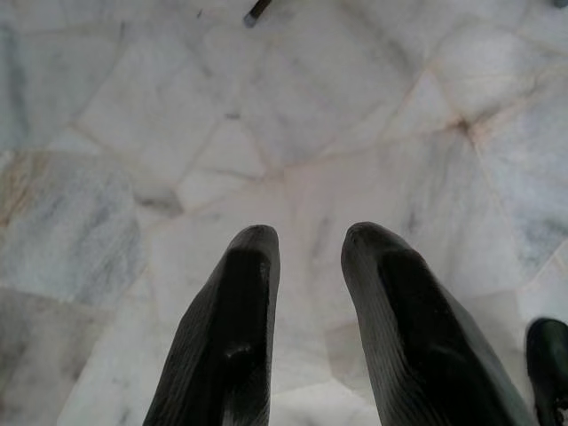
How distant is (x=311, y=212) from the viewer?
0.715m

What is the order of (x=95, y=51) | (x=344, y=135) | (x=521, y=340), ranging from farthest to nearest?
1. (x=95, y=51)
2. (x=344, y=135)
3. (x=521, y=340)

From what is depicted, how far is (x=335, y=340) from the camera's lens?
65.5 centimetres

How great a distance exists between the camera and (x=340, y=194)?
71.3 centimetres

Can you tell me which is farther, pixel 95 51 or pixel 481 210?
pixel 95 51

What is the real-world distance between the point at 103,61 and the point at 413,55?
28.94 inches

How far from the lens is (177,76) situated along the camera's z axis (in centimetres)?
85.2

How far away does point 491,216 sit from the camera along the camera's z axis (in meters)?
0.659

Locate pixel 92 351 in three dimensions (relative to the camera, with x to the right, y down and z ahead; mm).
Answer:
(-413, 294, 761)

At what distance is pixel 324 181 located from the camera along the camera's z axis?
727 mm

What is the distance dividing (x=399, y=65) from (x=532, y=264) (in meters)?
0.473

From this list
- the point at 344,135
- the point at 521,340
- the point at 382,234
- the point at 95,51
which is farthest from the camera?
the point at 95,51

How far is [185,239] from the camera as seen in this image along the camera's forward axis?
758mm

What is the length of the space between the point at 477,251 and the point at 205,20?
0.792 meters

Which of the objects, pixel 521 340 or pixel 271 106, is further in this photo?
pixel 271 106

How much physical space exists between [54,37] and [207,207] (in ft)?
2.072

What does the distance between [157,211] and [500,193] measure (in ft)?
2.260

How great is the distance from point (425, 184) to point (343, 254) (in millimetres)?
635

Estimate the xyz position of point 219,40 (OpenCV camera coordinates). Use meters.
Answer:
(-0.162, -0.409, 0.856)

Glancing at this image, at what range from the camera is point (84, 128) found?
863 mm

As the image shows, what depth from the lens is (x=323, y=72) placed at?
2.655 ft

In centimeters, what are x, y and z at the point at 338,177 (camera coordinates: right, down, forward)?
(10.1, -6.9, 72.3)

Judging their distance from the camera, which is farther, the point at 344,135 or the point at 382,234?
the point at 344,135
